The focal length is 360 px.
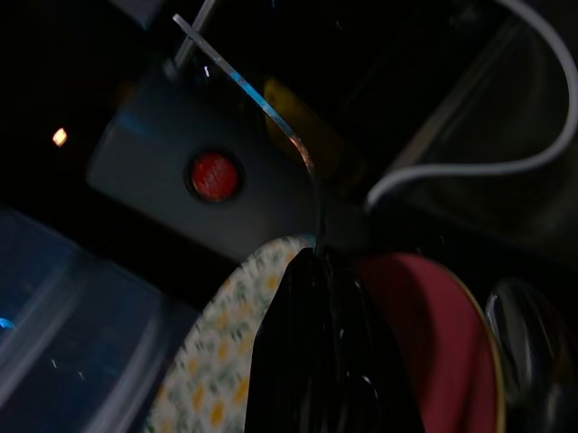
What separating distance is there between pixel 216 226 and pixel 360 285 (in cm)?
23.3

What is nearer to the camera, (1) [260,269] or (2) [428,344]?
(2) [428,344]

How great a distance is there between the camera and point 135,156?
0.879 feet

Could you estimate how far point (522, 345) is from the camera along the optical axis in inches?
6.63

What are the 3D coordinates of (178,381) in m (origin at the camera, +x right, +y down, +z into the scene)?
(-0.089, 0.131, 0.287)

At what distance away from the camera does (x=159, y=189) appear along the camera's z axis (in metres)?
0.29

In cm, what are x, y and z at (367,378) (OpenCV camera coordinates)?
(1.4, 2.9, 6.4)

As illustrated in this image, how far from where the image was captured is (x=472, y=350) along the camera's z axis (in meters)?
0.18

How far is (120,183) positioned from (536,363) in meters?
0.29

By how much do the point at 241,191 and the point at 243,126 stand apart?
0.187 feet

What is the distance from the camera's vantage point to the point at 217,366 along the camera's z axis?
260 mm

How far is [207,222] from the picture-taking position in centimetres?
30.2

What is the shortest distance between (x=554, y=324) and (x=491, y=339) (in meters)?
0.03

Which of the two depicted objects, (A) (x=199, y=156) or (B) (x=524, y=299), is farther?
(A) (x=199, y=156)

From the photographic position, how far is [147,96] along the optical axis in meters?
0.26

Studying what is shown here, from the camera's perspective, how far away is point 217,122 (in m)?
0.29

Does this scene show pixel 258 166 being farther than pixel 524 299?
Yes
